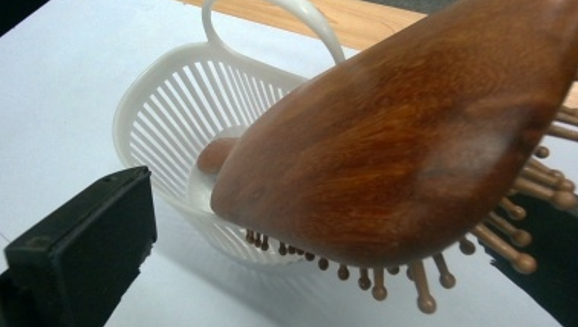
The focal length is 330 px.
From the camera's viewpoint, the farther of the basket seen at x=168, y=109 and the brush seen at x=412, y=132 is the basket.
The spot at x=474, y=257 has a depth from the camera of 20.7cm.
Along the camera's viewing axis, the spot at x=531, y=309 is 18.9cm out.
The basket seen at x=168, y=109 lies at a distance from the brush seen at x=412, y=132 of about 19.3cm.
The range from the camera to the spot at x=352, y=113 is 7.2cm.
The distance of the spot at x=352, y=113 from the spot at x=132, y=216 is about 5.6cm.
